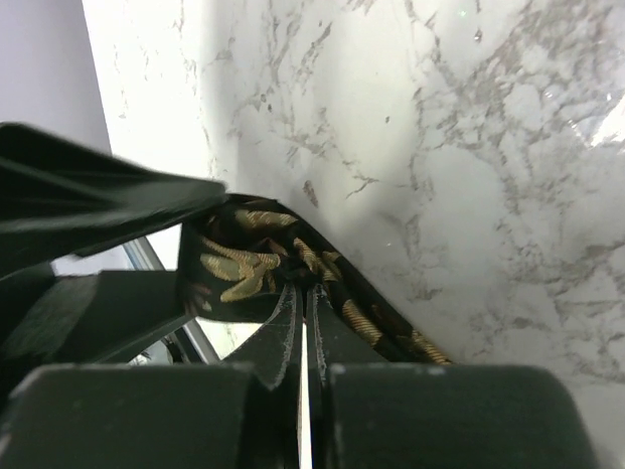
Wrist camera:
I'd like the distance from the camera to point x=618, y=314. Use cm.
7.6
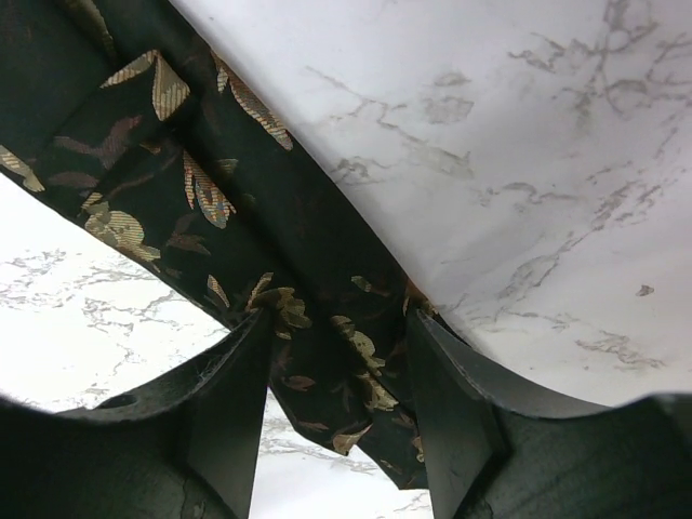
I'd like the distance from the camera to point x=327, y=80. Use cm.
10.3
